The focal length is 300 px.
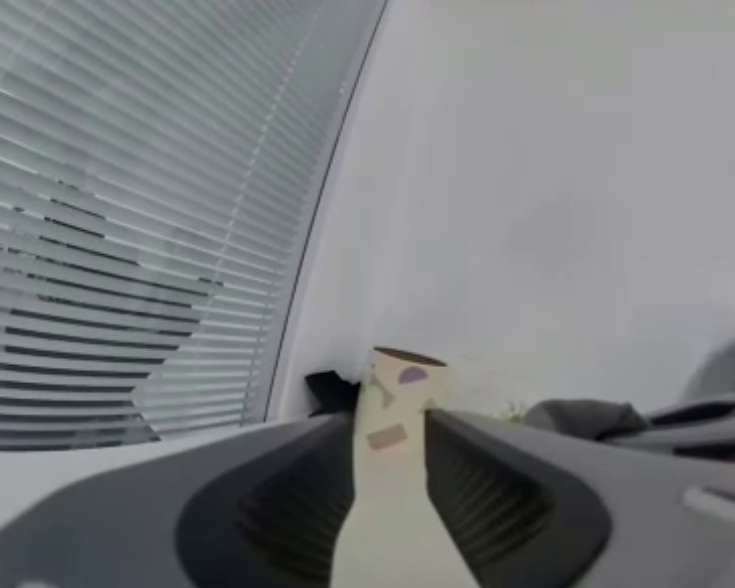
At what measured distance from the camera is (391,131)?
75.7 centimetres

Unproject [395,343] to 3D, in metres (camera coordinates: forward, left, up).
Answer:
(0.762, -0.071, -0.126)

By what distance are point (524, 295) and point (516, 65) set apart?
2.165 ft

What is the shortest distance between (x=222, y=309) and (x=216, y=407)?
185 millimetres

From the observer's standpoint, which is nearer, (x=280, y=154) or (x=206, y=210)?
(x=206, y=210)

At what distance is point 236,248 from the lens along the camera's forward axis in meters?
0.496

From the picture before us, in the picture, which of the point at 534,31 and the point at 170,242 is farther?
the point at 534,31

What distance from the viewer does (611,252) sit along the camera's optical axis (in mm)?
536

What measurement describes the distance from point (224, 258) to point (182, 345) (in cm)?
15.7

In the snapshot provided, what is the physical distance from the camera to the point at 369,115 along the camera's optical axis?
0.668m

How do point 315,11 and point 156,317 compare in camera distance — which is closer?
point 156,317

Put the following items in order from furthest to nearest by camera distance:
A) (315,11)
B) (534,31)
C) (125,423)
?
(534,31) → (315,11) → (125,423)

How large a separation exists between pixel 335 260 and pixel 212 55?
0.452 metres

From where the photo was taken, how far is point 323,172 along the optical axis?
61.6 cm

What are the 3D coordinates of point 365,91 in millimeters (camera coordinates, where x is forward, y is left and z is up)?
(637, 7, 484)

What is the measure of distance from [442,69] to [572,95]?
407mm

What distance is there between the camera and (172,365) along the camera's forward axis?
432mm

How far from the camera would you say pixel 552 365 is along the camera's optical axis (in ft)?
1.889

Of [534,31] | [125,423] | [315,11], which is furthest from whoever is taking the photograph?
[534,31]

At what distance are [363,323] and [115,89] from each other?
27.16 inches

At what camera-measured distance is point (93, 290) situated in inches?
12.45

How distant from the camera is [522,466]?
2.48 inches

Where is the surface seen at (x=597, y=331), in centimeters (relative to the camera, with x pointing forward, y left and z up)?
(53.8, -47.3, -8.4)
